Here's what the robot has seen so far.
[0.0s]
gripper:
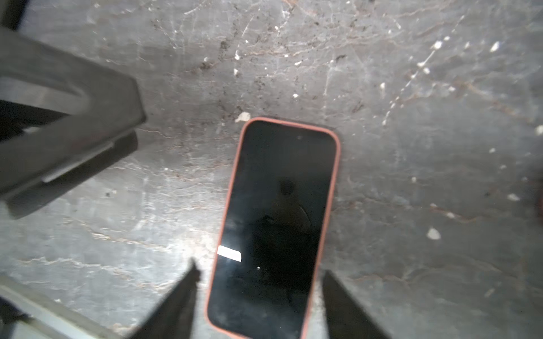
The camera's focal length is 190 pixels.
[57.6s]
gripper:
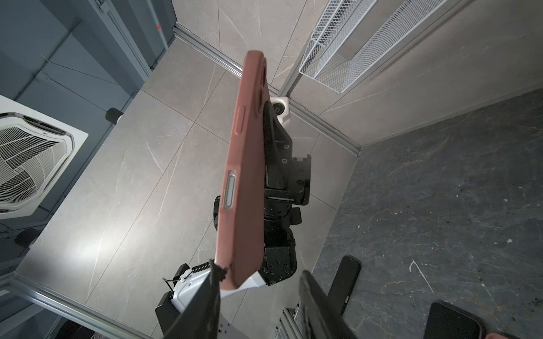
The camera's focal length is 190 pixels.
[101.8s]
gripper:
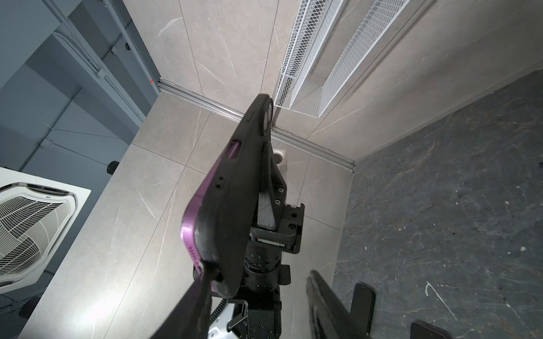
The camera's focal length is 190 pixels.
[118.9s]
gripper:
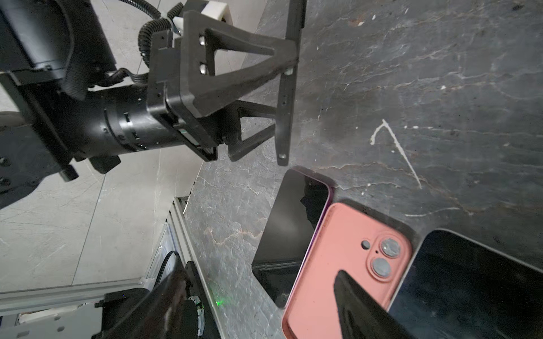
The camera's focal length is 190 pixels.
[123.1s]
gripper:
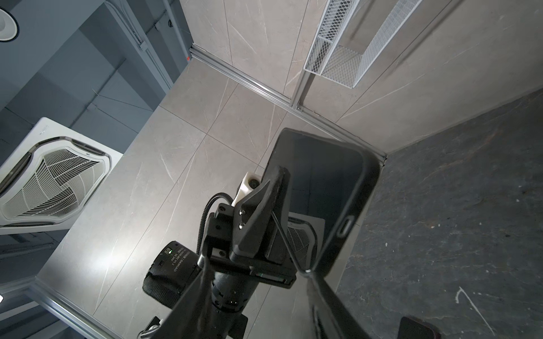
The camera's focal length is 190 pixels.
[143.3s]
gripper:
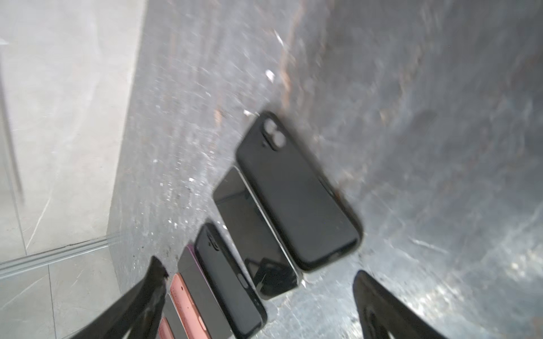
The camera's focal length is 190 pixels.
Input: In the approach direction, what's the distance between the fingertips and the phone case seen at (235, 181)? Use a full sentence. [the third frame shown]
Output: The approach-axis offset between the TCP and the phone case seen at (235, 181) is 3.3 centimeters.
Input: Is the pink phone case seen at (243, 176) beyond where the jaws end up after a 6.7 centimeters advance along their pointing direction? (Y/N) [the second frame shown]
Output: N
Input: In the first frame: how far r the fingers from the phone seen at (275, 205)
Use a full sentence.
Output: The Euclidean distance from the gripper fingertips to the phone seen at (275, 205) is 5.9 centimeters.
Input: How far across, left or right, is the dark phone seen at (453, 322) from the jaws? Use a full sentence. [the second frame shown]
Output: The side offset from the fingertips to the dark phone seen at (453, 322) works out to 32.1 centimeters to the right.
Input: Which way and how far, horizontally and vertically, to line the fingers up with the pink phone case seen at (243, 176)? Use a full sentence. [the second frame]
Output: To aim the arm at the pink phone case seen at (243, 176), jog it 0.8 centimeters to the left and 3.3 centimeters up.
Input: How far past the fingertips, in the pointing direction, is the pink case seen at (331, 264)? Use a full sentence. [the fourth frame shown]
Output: The forward offset of the pink case seen at (331, 264) from the gripper's fingertips along the gripper's pointing direction is 6.7 centimeters.
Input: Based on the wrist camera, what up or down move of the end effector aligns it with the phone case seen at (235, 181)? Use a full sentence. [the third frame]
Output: In the eye-in-hand camera, the up/down gap between the gripper's aim and the phone case seen at (235, 181) is 3.3 centimeters up.
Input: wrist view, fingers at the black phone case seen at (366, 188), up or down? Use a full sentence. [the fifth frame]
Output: The gripper, to aim squarely at the black phone case seen at (366, 188), must move in the image up.
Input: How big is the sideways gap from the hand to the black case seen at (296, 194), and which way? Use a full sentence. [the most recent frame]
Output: I need to move sideways to line up with the black case seen at (296, 194), and the move is 3.9 centimeters to the right.
